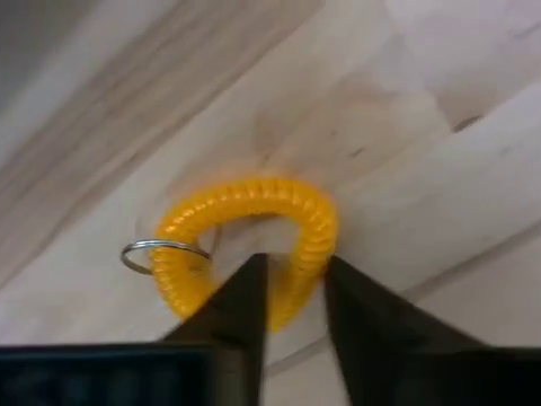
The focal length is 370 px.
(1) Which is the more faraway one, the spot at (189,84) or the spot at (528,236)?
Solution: the spot at (528,236)
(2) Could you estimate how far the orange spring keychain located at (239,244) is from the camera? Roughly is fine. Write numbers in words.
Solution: ninety-nine millimetres
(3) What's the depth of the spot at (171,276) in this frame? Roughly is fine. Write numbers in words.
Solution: ninety-five millimetres
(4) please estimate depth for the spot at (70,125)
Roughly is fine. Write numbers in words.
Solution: eighty-five millimetres
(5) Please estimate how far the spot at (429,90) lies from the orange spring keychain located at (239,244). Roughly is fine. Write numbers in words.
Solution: fifty-nine millimetres
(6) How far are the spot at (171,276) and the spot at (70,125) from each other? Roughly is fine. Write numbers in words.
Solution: forty-four millimetres
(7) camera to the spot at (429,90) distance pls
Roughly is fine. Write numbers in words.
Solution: eighty-two millimetres
